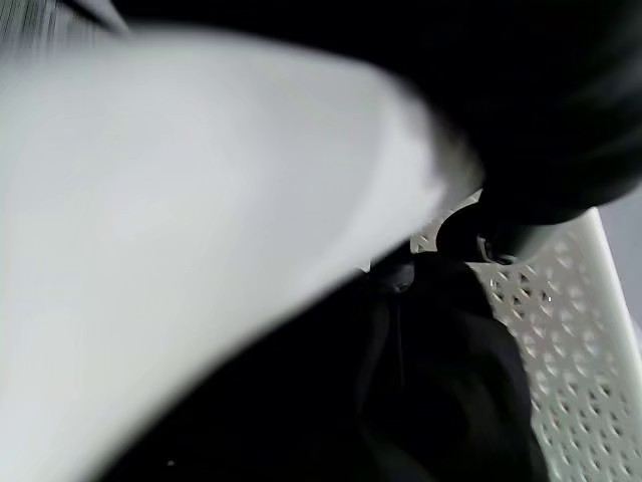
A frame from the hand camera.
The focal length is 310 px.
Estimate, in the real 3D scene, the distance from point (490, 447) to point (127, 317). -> Roughly 0.096 m.
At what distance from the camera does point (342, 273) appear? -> Roughly 0.071 m.
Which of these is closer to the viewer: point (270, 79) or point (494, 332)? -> Point (270, 79).
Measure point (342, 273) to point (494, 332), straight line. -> Roughly 0.067 m.
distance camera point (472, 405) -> Roughly 0.089 m.
